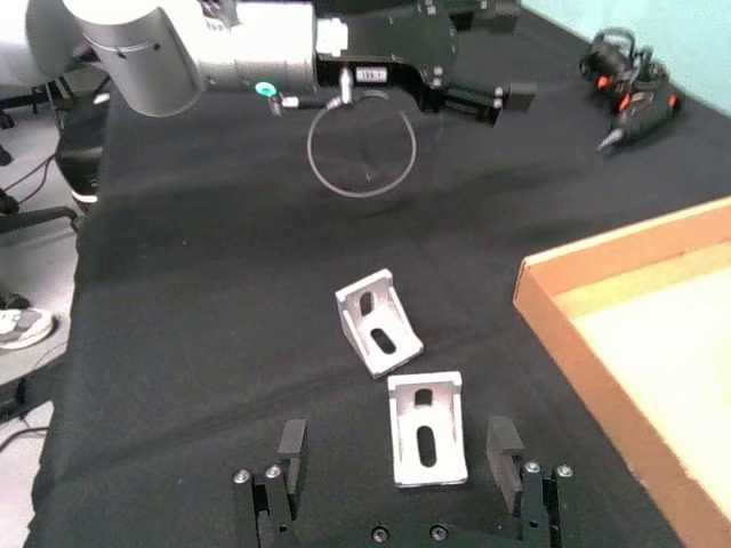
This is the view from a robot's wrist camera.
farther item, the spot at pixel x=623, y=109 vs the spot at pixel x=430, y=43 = The spot at pixel x=623, y=109
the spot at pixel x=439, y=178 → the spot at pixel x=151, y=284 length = 10 inches
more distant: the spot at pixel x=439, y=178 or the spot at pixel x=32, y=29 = The spot at pixel x=439, y=178
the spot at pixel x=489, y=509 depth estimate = 8 inches
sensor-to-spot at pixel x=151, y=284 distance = 13 inches
